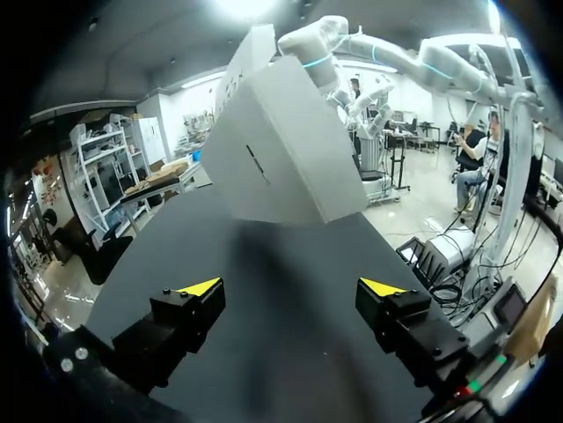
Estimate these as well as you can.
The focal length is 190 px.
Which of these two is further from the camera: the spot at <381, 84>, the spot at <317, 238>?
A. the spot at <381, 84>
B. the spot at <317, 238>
A
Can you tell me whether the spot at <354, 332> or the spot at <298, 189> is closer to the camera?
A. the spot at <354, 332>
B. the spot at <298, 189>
B
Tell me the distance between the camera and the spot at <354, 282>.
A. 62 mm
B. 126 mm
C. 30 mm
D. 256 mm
D
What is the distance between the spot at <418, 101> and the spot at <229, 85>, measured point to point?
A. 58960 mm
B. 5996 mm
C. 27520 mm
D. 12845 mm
B
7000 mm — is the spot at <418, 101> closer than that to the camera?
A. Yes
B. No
A
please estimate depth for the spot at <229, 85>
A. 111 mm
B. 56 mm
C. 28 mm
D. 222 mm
D
